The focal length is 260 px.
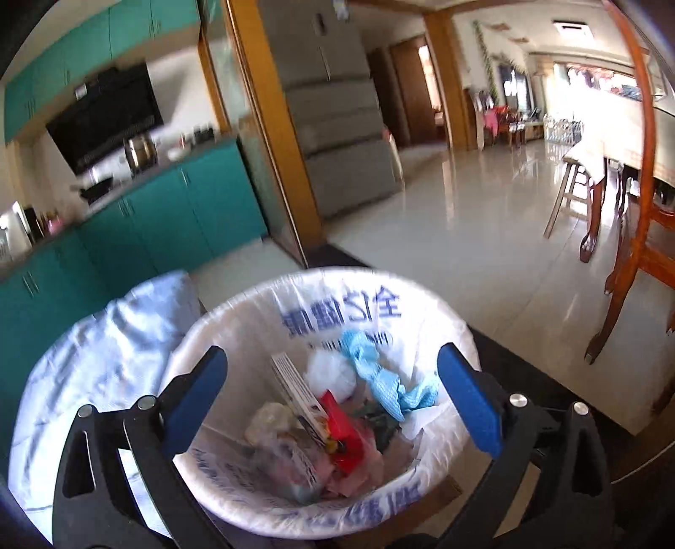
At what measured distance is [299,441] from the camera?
0.845 feet

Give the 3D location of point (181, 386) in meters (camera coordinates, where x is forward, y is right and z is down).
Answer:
(0.071, -0.052, 0.038)

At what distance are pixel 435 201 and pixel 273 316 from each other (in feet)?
5.81

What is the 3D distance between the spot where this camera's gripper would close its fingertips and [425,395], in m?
0.16

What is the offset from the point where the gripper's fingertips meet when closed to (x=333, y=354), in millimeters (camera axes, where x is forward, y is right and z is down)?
(182, -3, 63)

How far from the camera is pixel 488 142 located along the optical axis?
10.085 ft

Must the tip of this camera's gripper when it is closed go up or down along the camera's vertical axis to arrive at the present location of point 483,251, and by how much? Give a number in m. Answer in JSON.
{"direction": "up", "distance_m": 0.148}

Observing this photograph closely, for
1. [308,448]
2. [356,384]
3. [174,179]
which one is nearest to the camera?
[308,448]

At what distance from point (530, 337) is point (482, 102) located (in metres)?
4.05

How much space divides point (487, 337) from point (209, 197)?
1.68 m

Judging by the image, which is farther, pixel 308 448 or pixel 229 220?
pixel 229 220

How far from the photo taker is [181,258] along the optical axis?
153.9 cm

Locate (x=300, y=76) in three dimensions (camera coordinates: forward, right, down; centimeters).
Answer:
(131.4, -22.1, -127.6)

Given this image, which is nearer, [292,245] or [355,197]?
[292,245]

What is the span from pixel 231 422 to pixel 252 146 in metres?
1.43

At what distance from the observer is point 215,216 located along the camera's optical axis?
1572mm

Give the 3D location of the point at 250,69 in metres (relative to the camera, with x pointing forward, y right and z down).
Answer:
(0.856, -0.379, -0.920)

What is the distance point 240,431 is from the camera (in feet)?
0.80

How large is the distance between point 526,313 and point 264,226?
5.411 ft

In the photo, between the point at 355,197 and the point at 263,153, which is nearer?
the point at 263,153

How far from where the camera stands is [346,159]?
66.81 inches

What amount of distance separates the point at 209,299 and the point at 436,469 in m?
1.44

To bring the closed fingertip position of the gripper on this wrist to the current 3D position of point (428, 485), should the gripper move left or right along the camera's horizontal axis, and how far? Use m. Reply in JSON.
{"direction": "right", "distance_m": 0.050}

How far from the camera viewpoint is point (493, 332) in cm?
73.7

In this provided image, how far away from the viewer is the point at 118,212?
3.930 ft

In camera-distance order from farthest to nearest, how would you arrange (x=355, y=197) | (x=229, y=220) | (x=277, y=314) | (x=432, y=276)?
(x=355, y=197)
(x=229, y=220)
(x=432, y=276)
(x=277, y=314)

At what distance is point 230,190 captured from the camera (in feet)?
5.12
